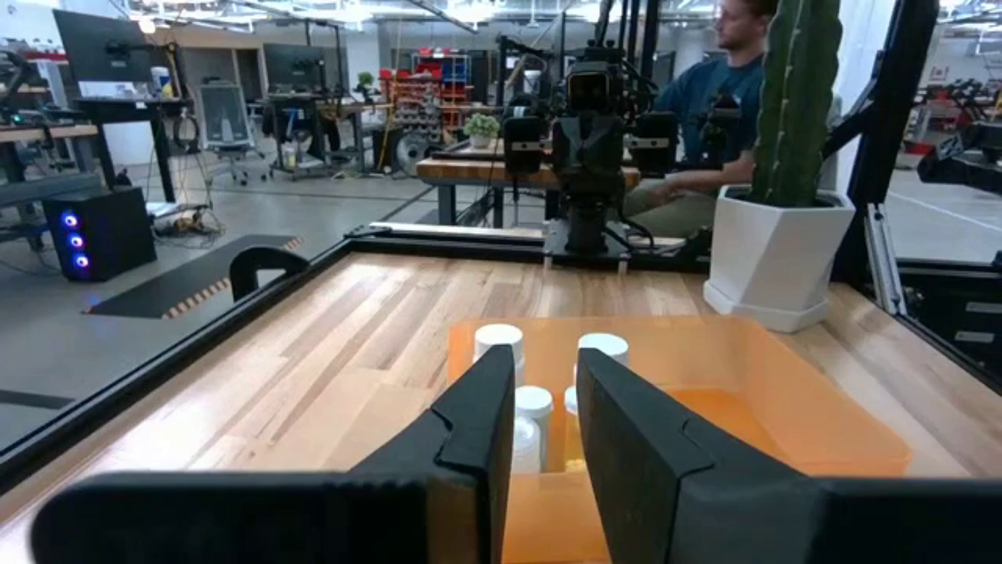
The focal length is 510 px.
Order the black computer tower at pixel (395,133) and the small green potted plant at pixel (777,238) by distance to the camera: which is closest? The small green potted plant
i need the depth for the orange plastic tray 438 mm
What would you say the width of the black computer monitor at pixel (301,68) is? 521 mm
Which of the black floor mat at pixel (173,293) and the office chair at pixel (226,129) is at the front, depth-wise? The black floor mat
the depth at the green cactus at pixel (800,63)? 488 mm
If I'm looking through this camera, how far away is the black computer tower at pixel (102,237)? 3098 mm
